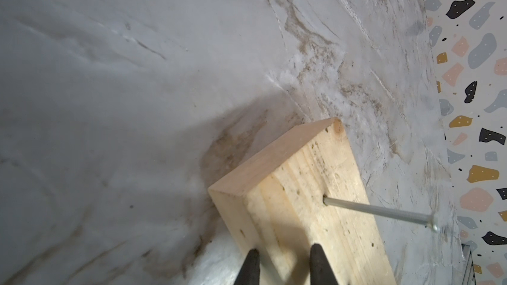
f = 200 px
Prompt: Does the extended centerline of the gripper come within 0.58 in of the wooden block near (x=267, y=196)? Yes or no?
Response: no

